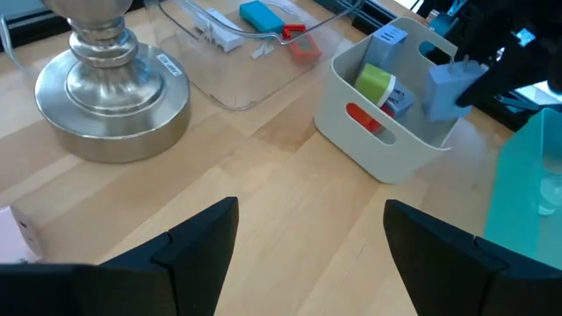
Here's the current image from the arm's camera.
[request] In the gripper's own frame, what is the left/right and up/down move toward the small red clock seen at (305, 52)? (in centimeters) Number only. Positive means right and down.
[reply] (1.5, -6.2)
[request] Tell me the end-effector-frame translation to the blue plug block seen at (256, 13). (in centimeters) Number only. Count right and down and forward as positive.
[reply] (-4.9, -11.5, 34.9)
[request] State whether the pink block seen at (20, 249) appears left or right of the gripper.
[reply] left
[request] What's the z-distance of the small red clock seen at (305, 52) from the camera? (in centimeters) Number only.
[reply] 33.6
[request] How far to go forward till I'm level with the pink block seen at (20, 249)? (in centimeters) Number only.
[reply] 5.3
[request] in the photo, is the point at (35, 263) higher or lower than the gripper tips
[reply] lower
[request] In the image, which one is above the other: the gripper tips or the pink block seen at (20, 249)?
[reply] the gripper tips
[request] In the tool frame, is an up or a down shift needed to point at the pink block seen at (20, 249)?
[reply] down
